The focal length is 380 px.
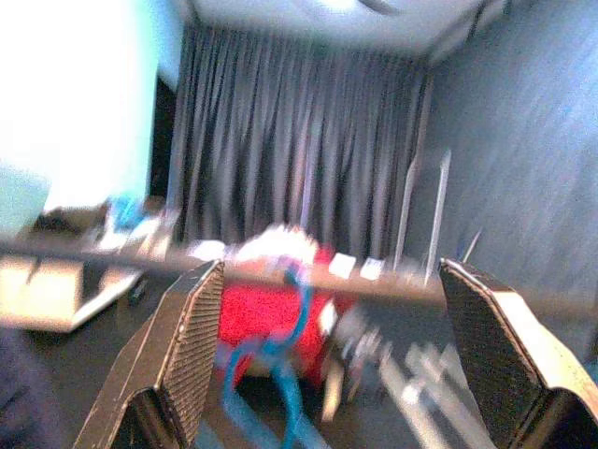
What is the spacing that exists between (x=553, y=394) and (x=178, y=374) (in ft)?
0.221

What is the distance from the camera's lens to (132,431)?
0.065 meters

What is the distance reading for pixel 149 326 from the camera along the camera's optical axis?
0.265ft

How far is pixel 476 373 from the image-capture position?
88 millimetres

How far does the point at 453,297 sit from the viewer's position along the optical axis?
10.2cm

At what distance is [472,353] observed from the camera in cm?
9.0

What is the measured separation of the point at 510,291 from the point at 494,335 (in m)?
0.013

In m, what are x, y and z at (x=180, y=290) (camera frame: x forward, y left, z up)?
(0.090, 0.029, -0.017)

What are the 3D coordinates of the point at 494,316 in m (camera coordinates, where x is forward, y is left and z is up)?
(0.080, -0.041, -0.020)

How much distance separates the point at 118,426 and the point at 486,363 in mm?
74

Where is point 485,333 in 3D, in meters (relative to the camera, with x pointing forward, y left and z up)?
(0.083, -0.041, -0.025)

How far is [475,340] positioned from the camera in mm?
88

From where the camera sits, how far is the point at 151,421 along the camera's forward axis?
67 mm

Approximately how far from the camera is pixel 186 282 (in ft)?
0.310

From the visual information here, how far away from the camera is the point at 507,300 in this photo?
0.082 metres

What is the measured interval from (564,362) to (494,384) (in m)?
0.015
